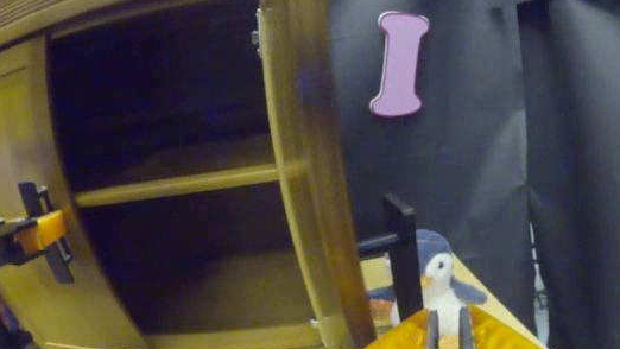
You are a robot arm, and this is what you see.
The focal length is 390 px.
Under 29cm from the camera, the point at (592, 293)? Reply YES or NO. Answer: NO
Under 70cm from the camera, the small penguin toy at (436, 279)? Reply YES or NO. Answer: YES
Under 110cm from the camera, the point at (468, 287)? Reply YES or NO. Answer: YES
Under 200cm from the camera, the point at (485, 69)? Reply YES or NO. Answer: YES
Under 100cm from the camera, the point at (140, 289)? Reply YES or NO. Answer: YES
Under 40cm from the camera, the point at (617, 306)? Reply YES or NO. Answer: NO
